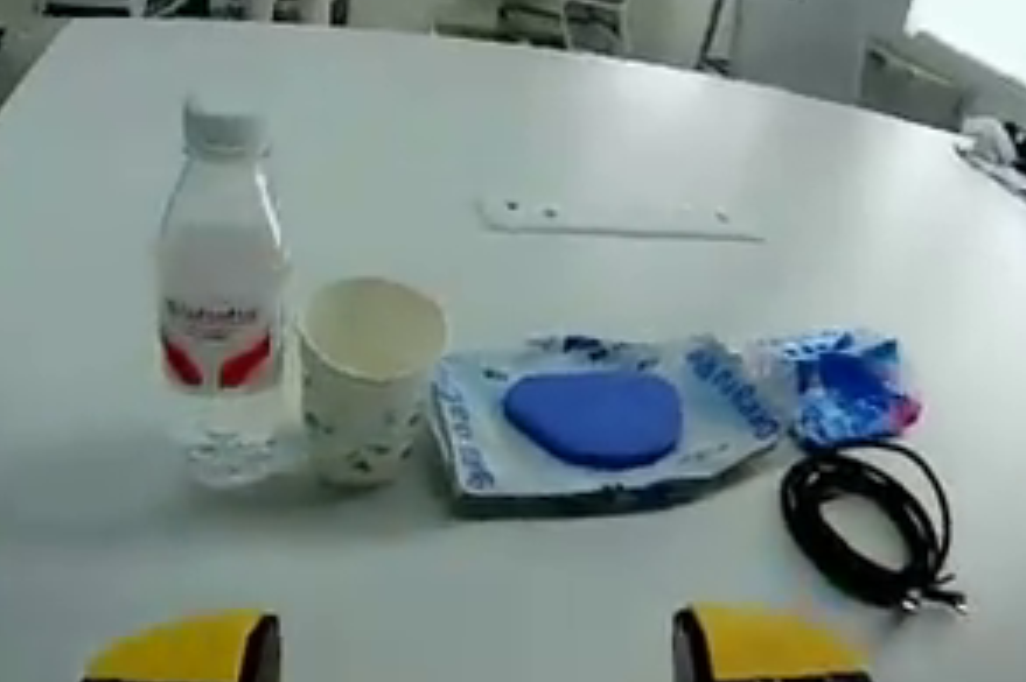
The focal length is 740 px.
Q1. Given the paper cup, is the blue disc left or right of it in the image?
A1. Right.

Q2. Would the robot find the paper cup narrow enough for its fingers, which open to 30 mm?
A2. No.

